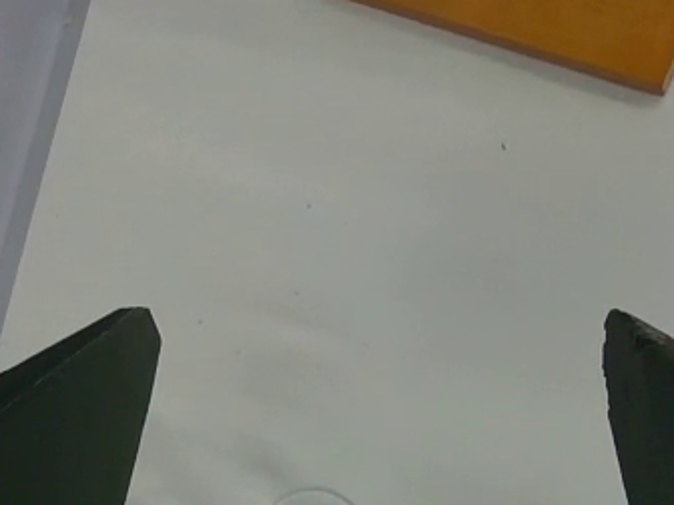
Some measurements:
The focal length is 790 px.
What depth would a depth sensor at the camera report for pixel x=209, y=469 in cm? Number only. 45.8
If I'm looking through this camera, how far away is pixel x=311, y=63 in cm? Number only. 46.0
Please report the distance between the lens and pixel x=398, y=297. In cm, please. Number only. 42.0
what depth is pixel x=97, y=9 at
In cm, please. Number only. 53.6
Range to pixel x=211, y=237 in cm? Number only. 47.6
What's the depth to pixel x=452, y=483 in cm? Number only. 39.7
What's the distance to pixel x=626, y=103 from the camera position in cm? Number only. 38.1
